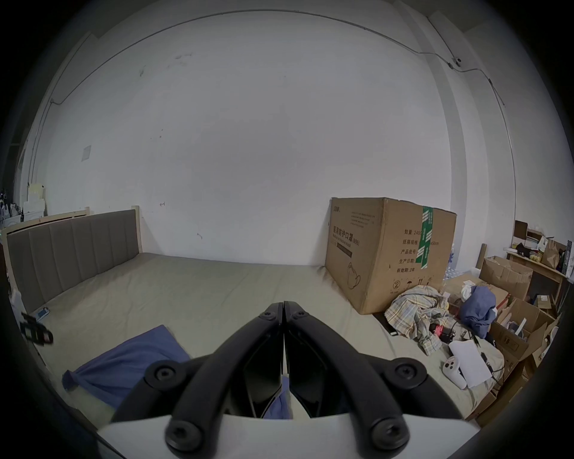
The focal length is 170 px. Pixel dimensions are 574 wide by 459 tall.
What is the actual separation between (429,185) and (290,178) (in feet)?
4.25

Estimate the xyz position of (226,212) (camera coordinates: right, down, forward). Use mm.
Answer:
(-419, -118, 1117)

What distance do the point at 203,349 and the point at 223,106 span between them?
1.42 metres

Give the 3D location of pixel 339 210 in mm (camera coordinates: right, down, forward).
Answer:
(323, -122, 1017)

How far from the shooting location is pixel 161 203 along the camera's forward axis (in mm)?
1063

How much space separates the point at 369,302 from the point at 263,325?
2.324ft

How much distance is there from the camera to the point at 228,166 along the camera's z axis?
1065 mm

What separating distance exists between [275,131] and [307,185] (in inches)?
17.50

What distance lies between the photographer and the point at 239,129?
3.363 ft

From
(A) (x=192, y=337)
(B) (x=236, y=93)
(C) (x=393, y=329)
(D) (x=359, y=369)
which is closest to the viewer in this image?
(D) (x=359, y=369)

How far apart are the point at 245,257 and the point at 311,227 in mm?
516

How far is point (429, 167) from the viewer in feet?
3.76

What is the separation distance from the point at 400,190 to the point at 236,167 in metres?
1.28

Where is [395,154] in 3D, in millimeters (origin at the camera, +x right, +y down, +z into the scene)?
(883, -612, 1114)

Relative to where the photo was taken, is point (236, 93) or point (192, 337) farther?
point (236, 93)

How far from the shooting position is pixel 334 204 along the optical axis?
3.638 feet

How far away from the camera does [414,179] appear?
115.7 centimetres

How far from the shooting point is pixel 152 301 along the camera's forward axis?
541 mm

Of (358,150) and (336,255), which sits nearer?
(336,255)

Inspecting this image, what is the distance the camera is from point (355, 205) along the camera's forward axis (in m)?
0.80

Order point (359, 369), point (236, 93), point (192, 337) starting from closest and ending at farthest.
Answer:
point (359, 369), point (192, 337), point (236, 93)

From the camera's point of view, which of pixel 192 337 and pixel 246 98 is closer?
pixel 192 337

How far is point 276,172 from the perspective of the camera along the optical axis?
1099 mm
